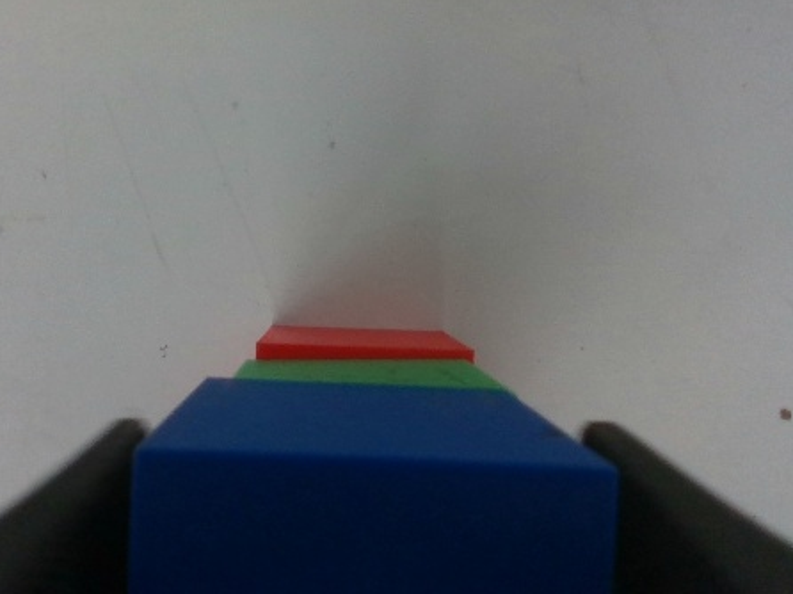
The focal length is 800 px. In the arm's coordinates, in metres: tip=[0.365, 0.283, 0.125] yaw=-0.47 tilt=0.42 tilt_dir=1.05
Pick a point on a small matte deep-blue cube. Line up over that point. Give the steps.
Small matte deep-blue cube: pixel (319, 488)
Going straight down, the gripper lands at: (350, 494)
Offset right in the picture ≈ -0.005 m
Offset up in the picture ≈ 0.005 m
Picture right, in the arm's axes = (cos(yaw), sin(yaw)) = (cos(-0.47), sin(-0.47)) = (0.892, -0.453)
Picture up, in the arm's axes = (-sin(yaw), cos(yaw)) = (0.453, 0.892)
Move = offset right · picture right + offset up · picture up = -0.005 · (0.892, -0.453) + 0.005 · (0.453, 0.892) = (-0.002, 0.007) m
Target = tip + move = (0.365, 0.283) + (-0.002, 0.007) = (0.363, 0.290) m
Length of the move = √((-0.002)² + 0.007²) = 0.007 m
Lined up before moving (within 0.02 m)? 0.007 < 0.02, so yes
